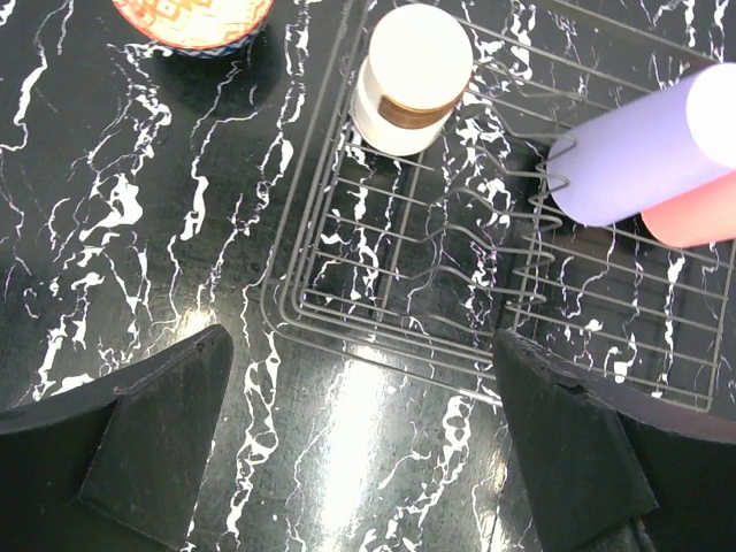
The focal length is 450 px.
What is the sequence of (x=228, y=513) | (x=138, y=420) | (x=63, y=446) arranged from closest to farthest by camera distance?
(x=63, y=446) → (x=138, y=420) → (x=228, y=513)

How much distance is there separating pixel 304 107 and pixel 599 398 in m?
0.343

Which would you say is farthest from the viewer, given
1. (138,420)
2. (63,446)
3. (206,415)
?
(206,415)

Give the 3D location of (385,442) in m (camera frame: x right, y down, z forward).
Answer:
(0.013, 0.131, 0.362)

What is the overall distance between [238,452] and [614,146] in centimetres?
35.1

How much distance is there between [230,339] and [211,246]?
220 mm

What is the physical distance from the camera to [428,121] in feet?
0.975

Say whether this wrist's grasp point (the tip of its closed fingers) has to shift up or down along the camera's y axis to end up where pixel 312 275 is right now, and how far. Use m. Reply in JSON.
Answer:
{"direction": "up", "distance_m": 0.023}

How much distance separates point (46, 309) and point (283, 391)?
18.6 cm

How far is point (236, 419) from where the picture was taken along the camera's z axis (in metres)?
0.345

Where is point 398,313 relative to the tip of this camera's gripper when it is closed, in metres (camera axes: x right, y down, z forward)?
(0.026, 0.008, 0.221)

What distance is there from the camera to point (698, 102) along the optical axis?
9.91 inches

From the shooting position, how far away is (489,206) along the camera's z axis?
1.273 feet

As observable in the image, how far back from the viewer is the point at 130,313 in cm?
33.8

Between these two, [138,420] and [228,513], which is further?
[228,513]

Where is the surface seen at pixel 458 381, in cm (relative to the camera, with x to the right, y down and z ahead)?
(7.4, 8.5, 37.5)

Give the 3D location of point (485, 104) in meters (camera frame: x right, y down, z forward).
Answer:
(0.102, -0.155, 0.393)

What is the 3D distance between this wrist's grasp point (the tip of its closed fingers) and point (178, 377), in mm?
61

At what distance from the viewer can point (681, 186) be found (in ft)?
0.951

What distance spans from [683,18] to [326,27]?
35.3cm

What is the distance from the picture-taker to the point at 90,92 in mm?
344

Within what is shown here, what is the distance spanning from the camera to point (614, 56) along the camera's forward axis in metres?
0.421

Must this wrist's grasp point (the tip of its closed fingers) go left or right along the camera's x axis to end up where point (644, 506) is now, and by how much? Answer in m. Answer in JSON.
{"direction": "right", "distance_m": 0.045}

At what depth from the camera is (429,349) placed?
37.3 cm

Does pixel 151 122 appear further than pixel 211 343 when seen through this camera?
Yes

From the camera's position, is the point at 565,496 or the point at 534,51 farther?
the point at 534,51

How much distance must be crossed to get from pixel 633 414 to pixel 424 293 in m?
0.298
